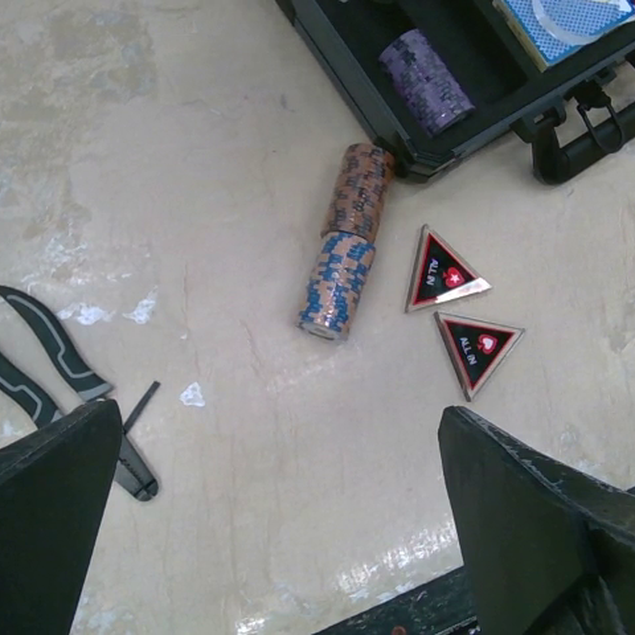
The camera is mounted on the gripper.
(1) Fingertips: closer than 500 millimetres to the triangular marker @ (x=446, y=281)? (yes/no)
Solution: yes
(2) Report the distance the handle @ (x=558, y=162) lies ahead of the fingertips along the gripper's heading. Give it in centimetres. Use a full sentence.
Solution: Only counting the approach direction, the handle @ (x=558, y=162) is forward of the fingertip plane by 30.1 centimetres.
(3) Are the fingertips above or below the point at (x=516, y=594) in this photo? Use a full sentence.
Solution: In the photo, the fingertips are above the point at (x=516, y=594).
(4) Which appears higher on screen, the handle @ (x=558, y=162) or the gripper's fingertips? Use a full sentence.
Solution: In the photo, the handle @ (x=558, y=162) appears higher than the gripper's fingertips.
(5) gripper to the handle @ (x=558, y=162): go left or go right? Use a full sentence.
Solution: From the hand's current position, the handle @ (x=558, y=162) is to the right.
